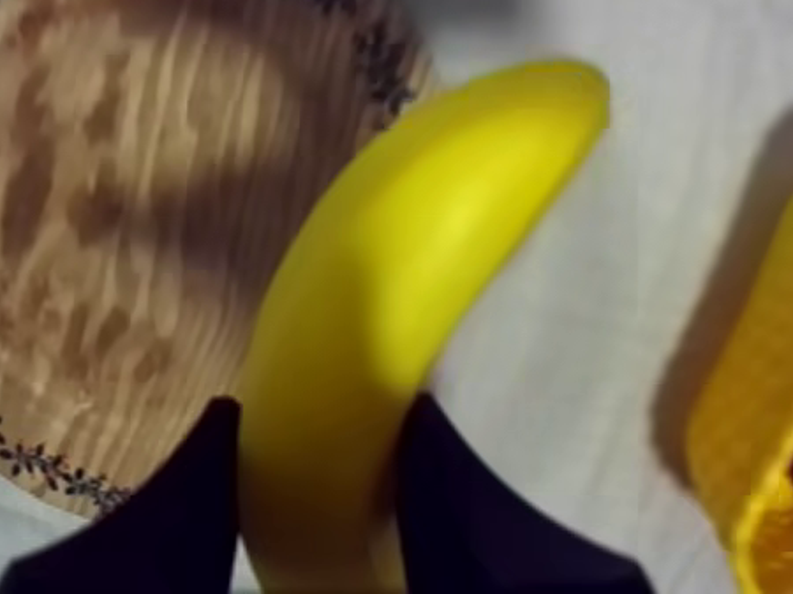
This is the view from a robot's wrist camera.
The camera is 29.9cm above the table.
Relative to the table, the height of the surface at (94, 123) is 0.0cm.
